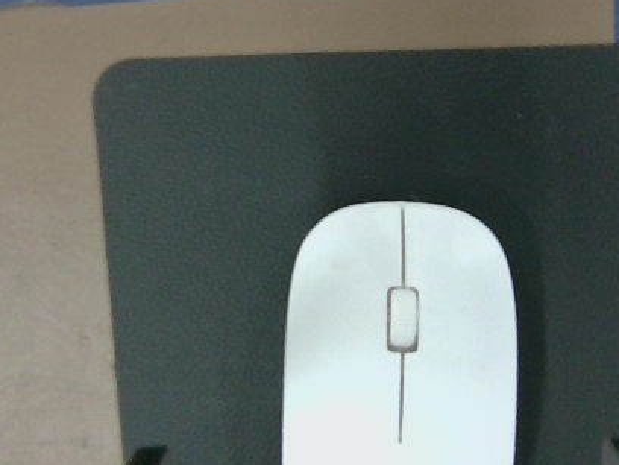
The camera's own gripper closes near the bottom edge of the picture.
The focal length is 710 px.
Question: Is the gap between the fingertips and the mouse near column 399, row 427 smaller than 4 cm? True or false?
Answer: true

